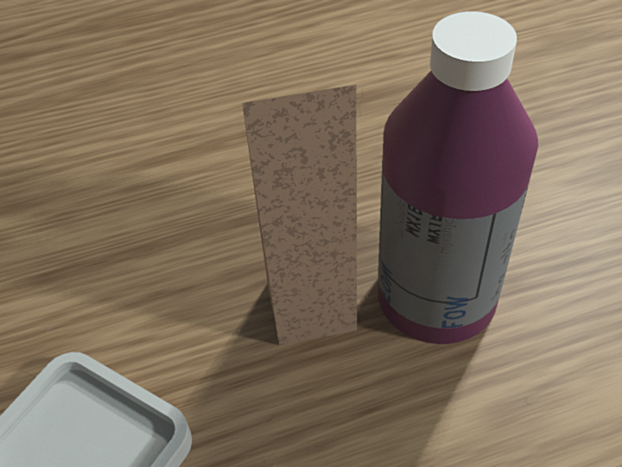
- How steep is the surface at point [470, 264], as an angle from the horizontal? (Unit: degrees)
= 90
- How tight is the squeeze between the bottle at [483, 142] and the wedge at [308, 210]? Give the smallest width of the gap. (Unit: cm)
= 1.5
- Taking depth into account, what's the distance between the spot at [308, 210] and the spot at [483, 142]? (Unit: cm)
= 7.4
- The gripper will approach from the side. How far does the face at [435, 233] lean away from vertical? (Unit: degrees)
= 0
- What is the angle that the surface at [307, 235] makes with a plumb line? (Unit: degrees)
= 0
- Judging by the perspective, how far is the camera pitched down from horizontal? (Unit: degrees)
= 50
